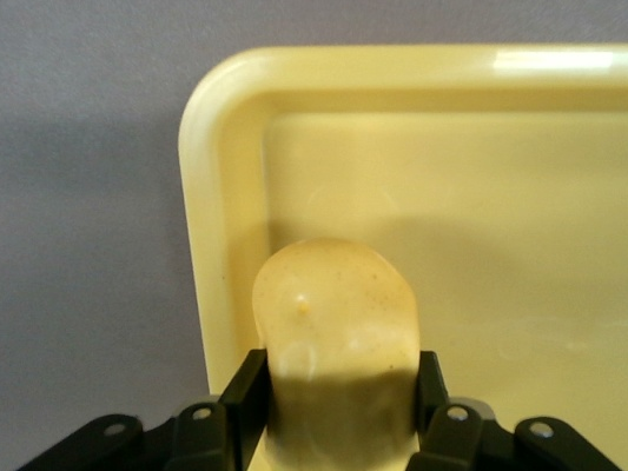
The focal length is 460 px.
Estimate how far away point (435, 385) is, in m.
0.133
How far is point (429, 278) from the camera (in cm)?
20.9
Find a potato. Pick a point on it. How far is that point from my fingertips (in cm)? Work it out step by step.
Where the fingertips would meet: pixel (342, 394), depth ≈ 16.4 cm
Potato: pixel (336, 342), depth ≈ 13.3 cm
Forward = object depth − fingertip depth = 13.3 − 16.4 = -3.1 cm
Right of the fingertips ≈ 0.0 cm
Down from the fingertips ≈ -2.7 cm
Straight-line distance = √(forward² + right² + down²) = √((-3.1)² + 0.0² + (-2.7)²) = 4.1 cm
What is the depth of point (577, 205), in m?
0.198
